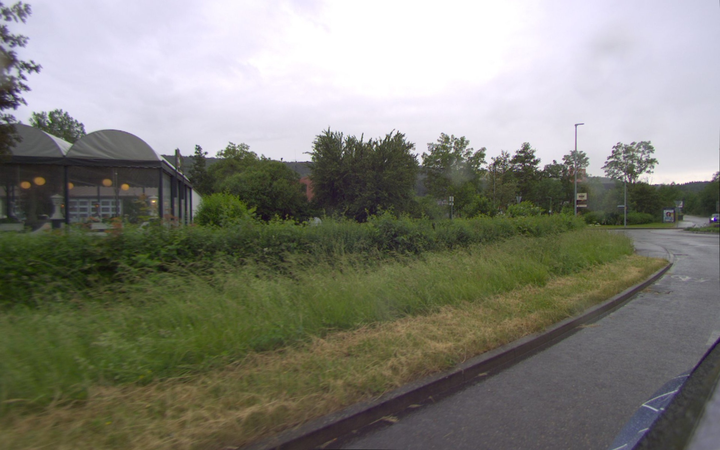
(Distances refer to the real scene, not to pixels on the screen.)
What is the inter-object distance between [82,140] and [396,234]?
1160 cm

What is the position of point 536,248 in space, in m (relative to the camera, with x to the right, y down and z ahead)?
(4.30, 0.64, 8.83)

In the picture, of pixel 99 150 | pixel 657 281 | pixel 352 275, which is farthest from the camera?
pixel 99 150

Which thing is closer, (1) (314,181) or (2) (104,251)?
(2) (104,251)

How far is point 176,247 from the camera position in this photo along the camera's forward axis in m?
5.37

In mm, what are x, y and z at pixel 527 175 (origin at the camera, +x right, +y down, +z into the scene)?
(33369, -8489, 72164)

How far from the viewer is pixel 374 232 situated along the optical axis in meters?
8.11

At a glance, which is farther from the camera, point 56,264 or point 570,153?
point 570,153

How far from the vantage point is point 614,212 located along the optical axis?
5942 cm

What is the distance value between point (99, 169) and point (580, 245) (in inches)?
650

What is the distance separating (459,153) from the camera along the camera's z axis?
61.8 m

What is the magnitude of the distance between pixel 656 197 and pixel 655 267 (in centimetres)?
6993

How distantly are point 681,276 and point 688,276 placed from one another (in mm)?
266

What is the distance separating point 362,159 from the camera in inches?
1003

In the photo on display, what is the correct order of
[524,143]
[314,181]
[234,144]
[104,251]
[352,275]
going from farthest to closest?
[524,143], [234,144], [314,181], [352,275], [104,251]

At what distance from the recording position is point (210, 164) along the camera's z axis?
2705 inches

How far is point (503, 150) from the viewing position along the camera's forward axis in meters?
68.5

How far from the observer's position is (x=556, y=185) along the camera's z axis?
6703 cm

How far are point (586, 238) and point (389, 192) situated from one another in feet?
43.2

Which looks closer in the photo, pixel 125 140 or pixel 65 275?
pixel 65 275

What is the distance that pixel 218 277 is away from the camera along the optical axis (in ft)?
17.9

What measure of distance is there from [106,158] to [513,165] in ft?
220

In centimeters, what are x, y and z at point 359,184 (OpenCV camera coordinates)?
(32, -240, 2556)
